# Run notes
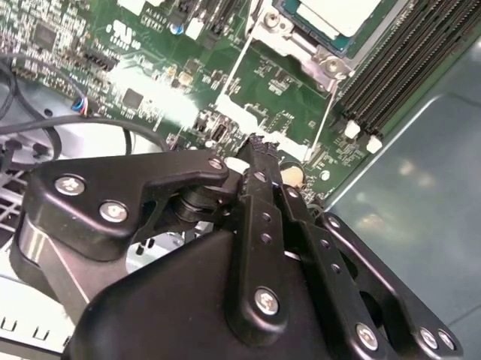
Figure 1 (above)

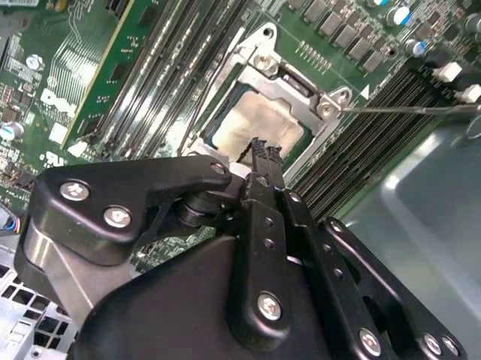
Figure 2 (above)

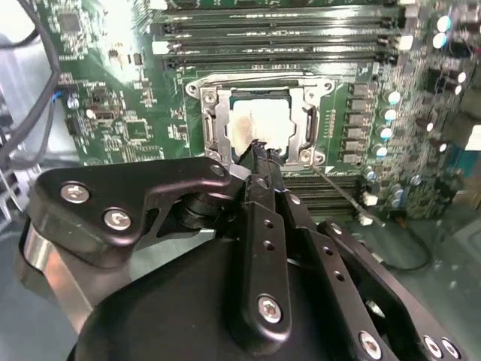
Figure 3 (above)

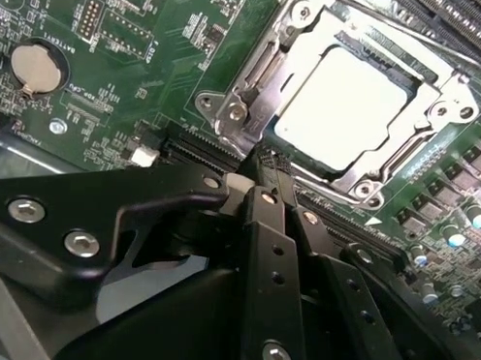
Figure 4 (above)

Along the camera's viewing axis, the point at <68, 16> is 15.0 cm out.
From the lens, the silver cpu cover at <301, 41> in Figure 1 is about 17.3 cm away.
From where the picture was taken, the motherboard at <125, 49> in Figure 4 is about 15.5 cm away.
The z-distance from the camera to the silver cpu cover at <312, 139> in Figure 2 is 18.0 cm.
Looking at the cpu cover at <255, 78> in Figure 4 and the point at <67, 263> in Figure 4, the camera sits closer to the point at <67, 263> in Figure 4.
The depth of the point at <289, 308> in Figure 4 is 7.5 cm.
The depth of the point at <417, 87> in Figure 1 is 19.3 cm.
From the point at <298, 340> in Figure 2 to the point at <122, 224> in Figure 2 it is 4.7 cm.
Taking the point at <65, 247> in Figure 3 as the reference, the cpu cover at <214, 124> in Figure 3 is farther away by 14.8 cm.
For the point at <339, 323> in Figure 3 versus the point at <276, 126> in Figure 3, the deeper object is the point at <276, 126> in Figure 3.
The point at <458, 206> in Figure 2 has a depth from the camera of 15.3 cm.
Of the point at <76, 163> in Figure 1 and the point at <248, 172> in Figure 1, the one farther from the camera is the point at <248, 172> in Figure 1.
